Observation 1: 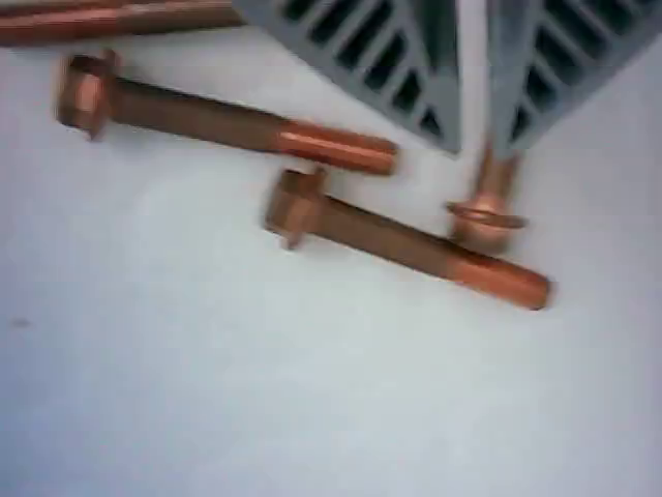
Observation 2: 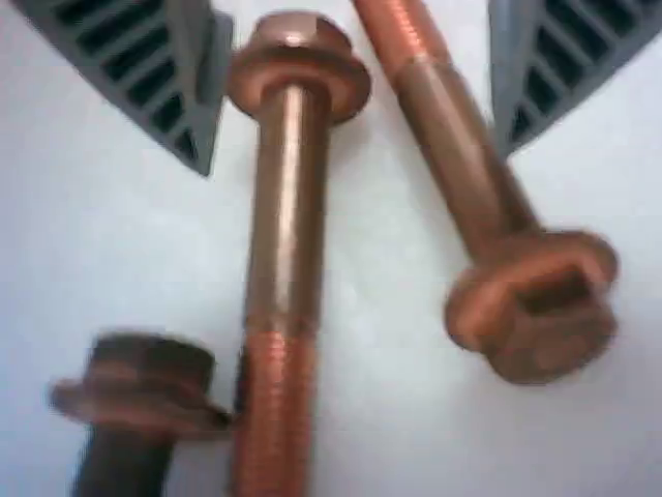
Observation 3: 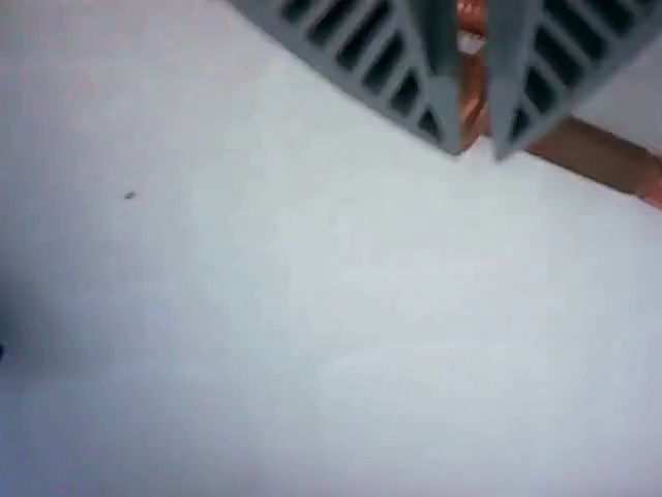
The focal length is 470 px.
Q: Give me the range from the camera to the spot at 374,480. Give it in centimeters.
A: 17 centimeters, roughly.
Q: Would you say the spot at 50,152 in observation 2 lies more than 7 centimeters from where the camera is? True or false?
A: True.
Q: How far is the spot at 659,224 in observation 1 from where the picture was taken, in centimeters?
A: Around 23 centimeters.
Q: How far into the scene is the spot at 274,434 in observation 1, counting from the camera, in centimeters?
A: 24 centimeters from the camera.
